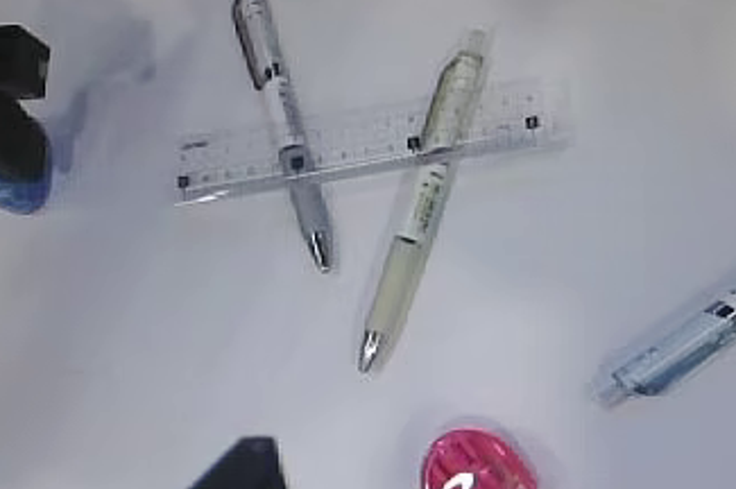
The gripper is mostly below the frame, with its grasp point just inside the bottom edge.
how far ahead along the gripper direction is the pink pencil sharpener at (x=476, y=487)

I'd say 0.230 m.

